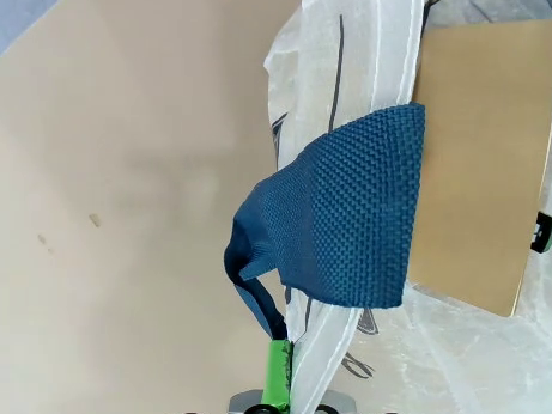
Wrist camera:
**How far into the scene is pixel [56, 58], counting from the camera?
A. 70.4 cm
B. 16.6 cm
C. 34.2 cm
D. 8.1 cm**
C. 34.2 cm

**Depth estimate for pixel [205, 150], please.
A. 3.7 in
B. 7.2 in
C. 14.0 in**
C. 14.0 in

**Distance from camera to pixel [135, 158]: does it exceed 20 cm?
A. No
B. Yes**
B. Yes

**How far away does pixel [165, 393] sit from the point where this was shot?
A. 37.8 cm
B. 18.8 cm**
A. 37.8 cm

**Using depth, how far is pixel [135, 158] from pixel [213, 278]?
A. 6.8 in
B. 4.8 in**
B. 4.8 in

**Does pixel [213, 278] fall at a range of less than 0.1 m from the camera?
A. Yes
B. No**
B. No

